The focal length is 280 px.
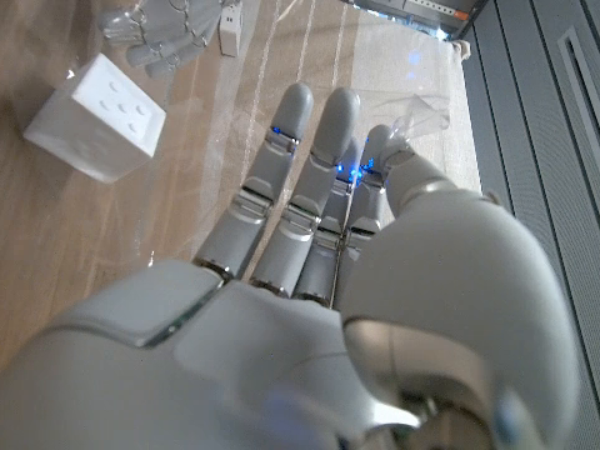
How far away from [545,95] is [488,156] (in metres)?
0.397

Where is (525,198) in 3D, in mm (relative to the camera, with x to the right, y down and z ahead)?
(1242, -138, 1370)

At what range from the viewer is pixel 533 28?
1457 millimetres

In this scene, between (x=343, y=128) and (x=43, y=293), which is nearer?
(x=343, y=128)

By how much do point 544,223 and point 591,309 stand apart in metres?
0.421

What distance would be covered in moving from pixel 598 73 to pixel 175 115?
5.760 ft

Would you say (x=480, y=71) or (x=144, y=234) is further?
(x=480, y=71)

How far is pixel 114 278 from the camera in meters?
0.342

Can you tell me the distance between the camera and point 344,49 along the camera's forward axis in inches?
36.32

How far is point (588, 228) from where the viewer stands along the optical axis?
3.546 ft

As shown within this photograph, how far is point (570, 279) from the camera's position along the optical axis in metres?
1.114

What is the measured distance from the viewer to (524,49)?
58.96 inches

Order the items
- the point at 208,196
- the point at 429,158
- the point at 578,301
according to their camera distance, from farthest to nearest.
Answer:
1. the point at 578,301
2. the point at 429,158
3. the point at 208,196

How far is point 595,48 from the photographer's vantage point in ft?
3.748

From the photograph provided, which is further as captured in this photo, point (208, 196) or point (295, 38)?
point (295, 38)

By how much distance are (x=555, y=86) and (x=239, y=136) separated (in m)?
1.643

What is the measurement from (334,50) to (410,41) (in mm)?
307

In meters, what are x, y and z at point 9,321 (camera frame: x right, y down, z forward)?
(-0.191, 0.061, 0.214)

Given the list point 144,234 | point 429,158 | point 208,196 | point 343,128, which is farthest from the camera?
point 429,158

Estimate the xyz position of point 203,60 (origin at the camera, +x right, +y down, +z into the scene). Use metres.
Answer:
(-0.206, -0.333, 0.661)

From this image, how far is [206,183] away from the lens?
0.717 m

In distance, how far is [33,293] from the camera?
0.764 feet

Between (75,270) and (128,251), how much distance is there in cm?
9.6
